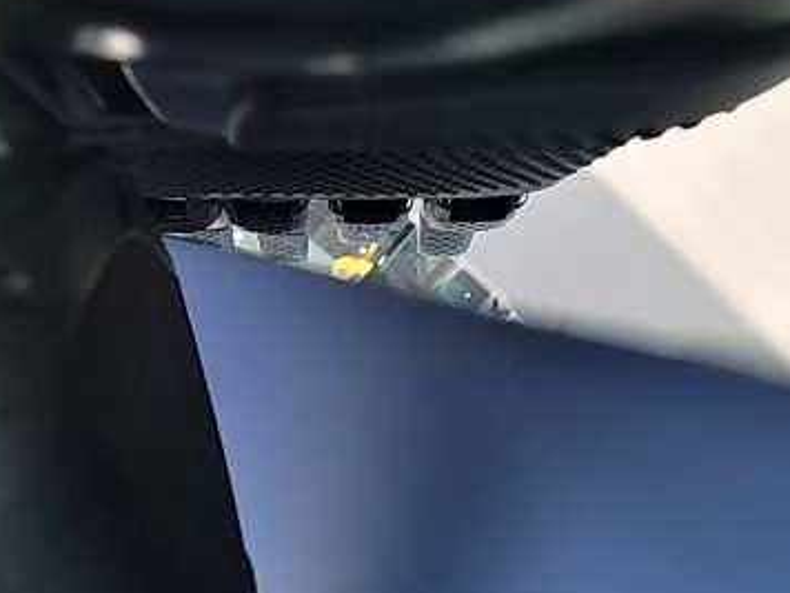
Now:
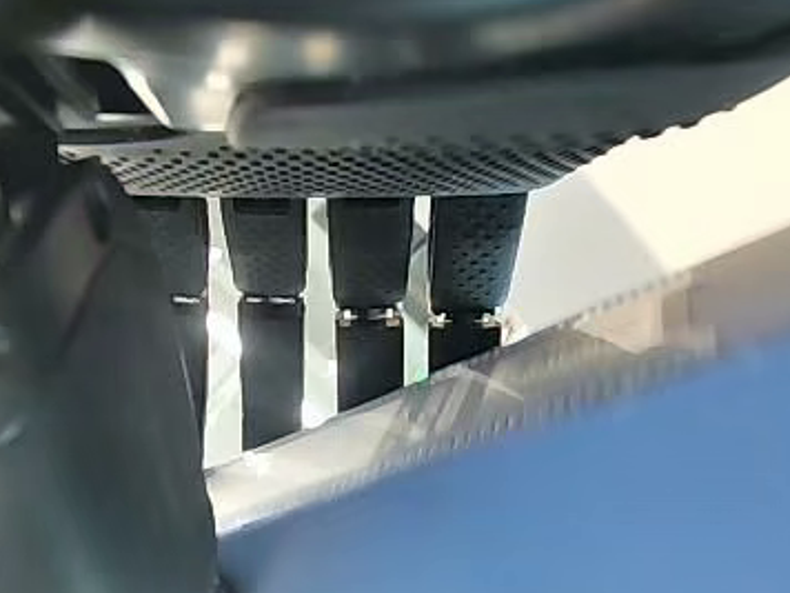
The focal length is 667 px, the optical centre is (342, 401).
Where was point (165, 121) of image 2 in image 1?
on the gripper
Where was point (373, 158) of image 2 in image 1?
on the gripper
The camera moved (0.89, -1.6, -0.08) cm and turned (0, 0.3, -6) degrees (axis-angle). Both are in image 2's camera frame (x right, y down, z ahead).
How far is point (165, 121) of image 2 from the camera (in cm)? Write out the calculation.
Same point in image 1: it moves with the camera, so can't triangulate
Depth by eye ≈ 6.5 cm
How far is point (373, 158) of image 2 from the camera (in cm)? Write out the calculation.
Same point in image 1: it moves with the camera, so can't triangulate
Depth by eye ≈ 7.6 cm
